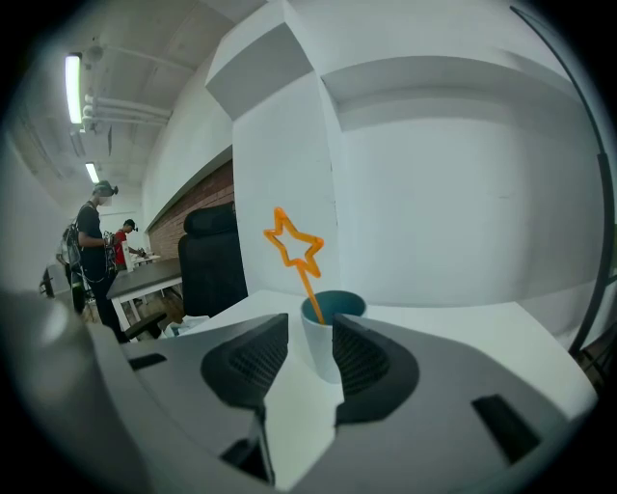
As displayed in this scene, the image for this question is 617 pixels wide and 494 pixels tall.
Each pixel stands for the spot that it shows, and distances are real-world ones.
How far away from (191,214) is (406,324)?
3.329 ft

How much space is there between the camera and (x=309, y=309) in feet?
0.584

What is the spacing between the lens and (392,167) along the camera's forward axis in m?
0.412

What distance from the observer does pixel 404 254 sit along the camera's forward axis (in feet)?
1.448

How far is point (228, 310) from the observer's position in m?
0.364

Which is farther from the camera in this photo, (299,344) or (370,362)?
(299,344)

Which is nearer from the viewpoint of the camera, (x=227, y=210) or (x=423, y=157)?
(x=423, y=157)

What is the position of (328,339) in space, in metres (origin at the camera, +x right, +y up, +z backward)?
(0.020, -0.096, -0.133)

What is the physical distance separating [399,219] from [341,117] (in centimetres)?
44.4

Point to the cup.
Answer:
(328, 319)

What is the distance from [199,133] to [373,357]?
1335mm

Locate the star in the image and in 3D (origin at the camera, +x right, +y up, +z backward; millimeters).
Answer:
[294, 244], at (-42, 2, -422)

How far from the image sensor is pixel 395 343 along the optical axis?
5.9cm

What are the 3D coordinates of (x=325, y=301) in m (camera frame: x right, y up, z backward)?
(0.023, -0.079, -0.195)

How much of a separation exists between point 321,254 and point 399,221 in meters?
0.290

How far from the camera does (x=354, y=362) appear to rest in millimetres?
77

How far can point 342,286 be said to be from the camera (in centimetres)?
38.5

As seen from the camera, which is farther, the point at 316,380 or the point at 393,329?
the point at 316,380

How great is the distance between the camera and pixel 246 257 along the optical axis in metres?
0.540

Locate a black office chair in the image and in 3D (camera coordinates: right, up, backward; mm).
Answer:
[214, 261], at (-475, -84, -654)
